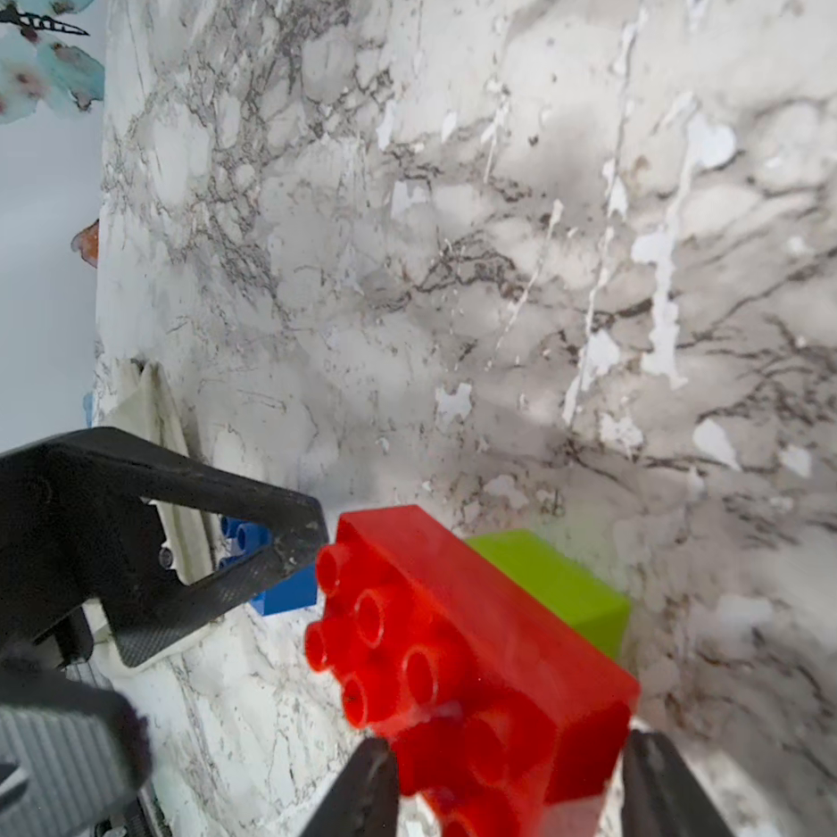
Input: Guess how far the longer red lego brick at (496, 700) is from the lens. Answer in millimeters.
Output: 83 mm.
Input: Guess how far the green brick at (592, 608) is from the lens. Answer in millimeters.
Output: 110 mm.
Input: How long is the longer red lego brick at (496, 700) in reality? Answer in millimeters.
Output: Around 57 mm long.
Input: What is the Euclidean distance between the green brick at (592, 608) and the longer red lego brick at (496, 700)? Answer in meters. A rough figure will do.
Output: Around 0.03 m.
